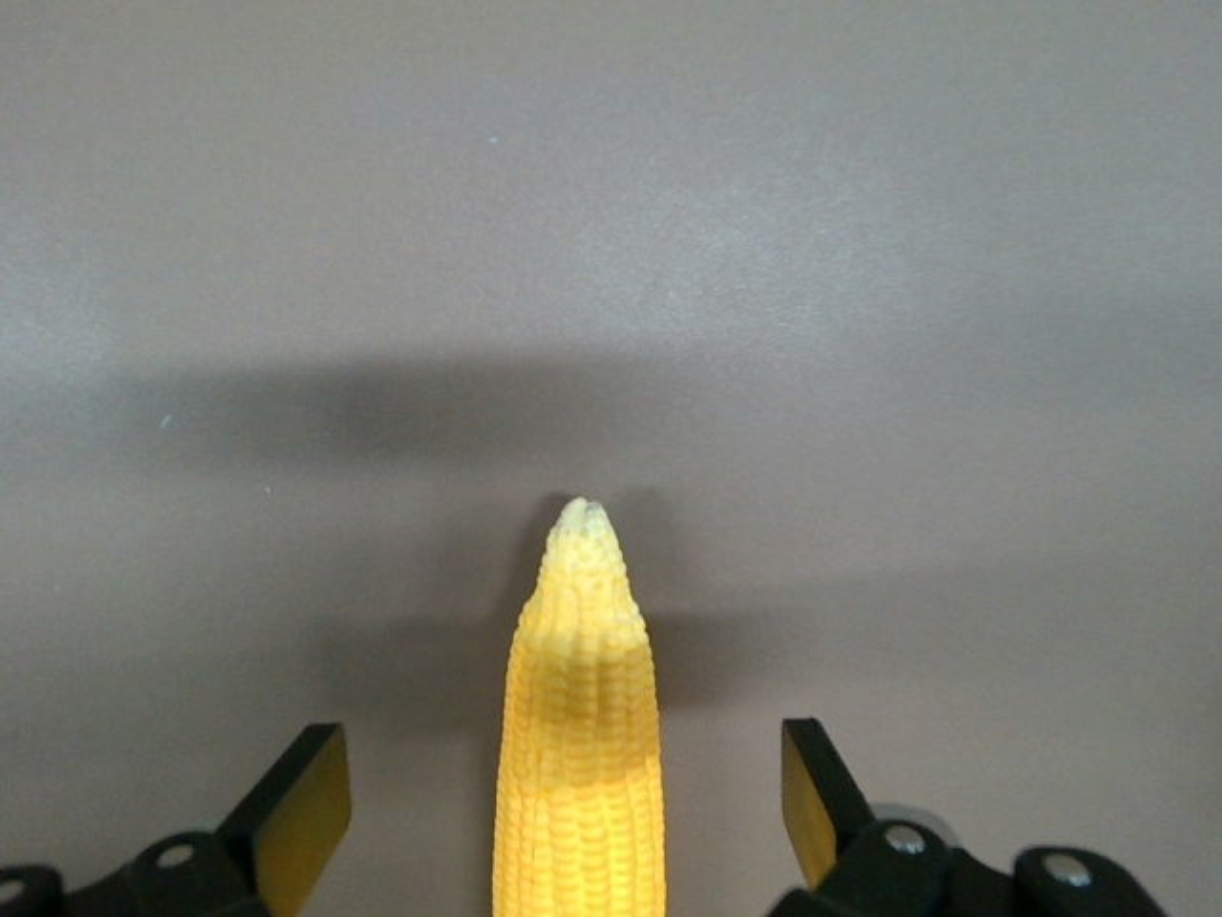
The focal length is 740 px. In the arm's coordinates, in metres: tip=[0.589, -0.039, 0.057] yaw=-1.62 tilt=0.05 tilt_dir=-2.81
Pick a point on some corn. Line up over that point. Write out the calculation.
Corn: pixel (579, 778)
Spot straight below the gripper: (568, 703)
Error right in the image ≈ 0.002 m
Error up in the image ≈ -0.019 m
Image right, in the arm's axes = (cos(yaw), sin(yaw)) = (cos(-1.62), sin(-1.62)) = (-0.049, -0.999)
Image up, in the arm's axes = (-sin(yaw), cos(yaw)) = (0.999, -0.049)
Move = error right × image right + error up × image up = 0.002 × (-0.049, -0.999) + (-0.019) × (0.999, -0.049) = (-0.019, -0.001) m
New position = tip + move = (0.589, -0.039) + (-0.019, -0.001) = (0.570, -0.040) m
Distance to move = √((-0.019)² + (-0.001)²) = 0.019 m
Already lined up (within 0.02 m)? 0.019 < 0.02, so yes
